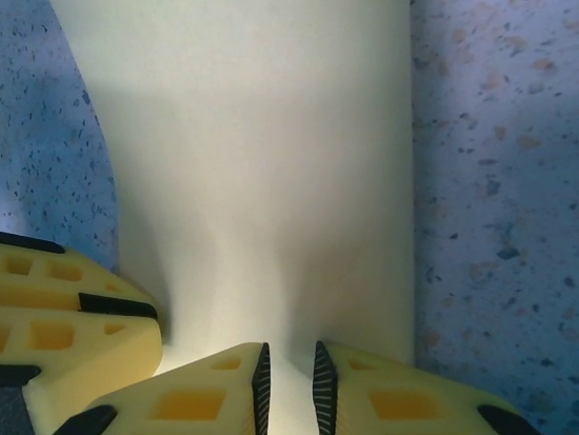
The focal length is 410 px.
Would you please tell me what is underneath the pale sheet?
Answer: A speckled surface
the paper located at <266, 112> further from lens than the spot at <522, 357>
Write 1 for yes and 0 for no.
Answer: 1
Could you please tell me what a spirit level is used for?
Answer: A spirit level is used to check whether a surface is perfectly horizontal or vertical.
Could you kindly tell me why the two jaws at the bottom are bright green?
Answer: The two jaws at the bottom are actually yellow, not green.
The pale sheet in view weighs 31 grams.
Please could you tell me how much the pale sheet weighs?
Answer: 31 grams
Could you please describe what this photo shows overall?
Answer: A pale, cream-coloured sheet lies across a bluish speckled surface. At the bottom, two yellow gripper jaws with black ridged tips point towards each other over the sheet. Another yellow piece with black strips is at the lower left.
